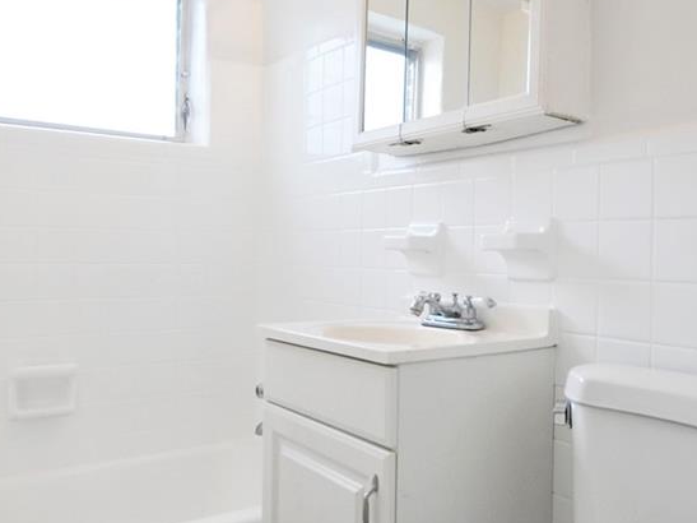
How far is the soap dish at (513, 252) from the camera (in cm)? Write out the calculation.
Endpoints: (482, 246), (553, 246)
True span: about 15.0 cm
Span in pixels = 553 - 482 = 71 px
Focal length: about 640 px
Distance = focal length * true span / span in pixels = 640 * 15.0 / 71 = 135.2 cm
